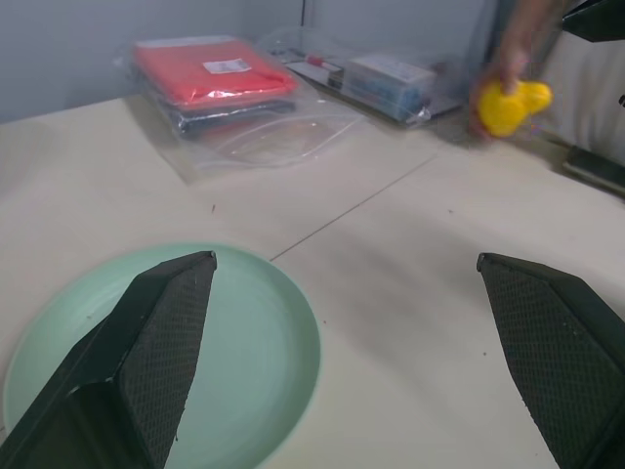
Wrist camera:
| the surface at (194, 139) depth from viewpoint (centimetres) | 46.7 |
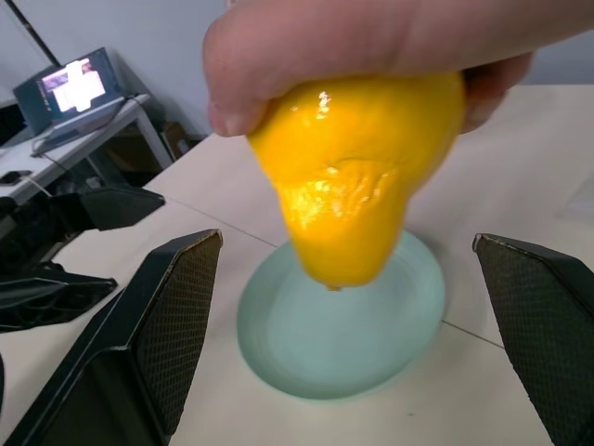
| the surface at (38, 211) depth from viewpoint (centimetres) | 22.0 |
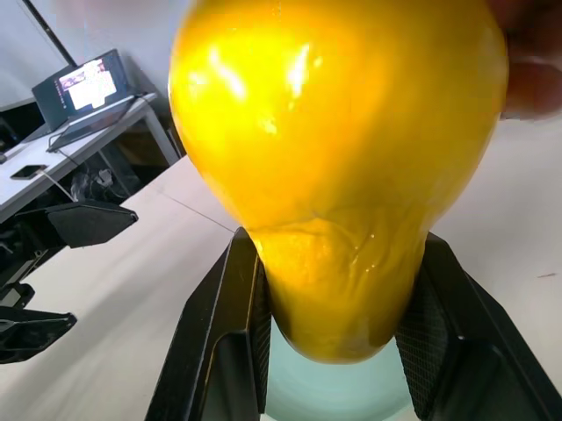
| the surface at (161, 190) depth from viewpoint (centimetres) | 65.5 |
